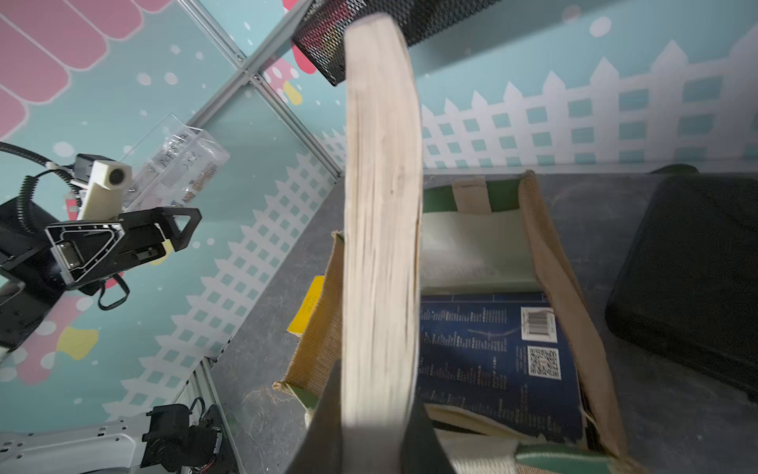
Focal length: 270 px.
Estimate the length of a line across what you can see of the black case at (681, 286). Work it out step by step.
Physical size ~ 19.2 cm
Edge pixels: (681, 175), (681, 363)
Size in pixels = 363 - 175 = 188 px
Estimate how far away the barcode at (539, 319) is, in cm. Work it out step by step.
Physical size ~ 3.2 cm
Edge pixels: (539, 307), (539, 341)
Size in pixels = 341 - 307 = 34 px
Distance = focal length * physical size / size in pixels = 270 * 3.2 / 34 = 25.4 cm
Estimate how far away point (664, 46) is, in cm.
31.4
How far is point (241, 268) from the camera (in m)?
0.86
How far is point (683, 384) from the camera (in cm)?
26.4
